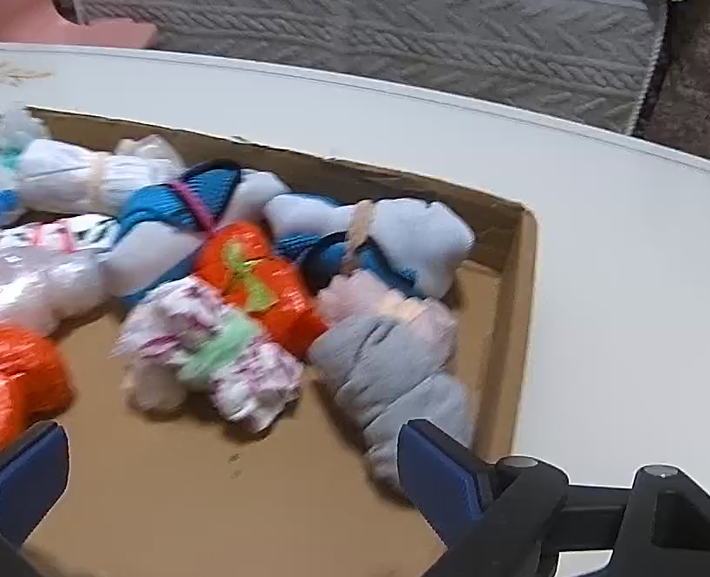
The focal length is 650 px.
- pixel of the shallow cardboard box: 524,298
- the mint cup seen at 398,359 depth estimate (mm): Not in this picture
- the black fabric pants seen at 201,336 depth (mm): No black fabric pants in view
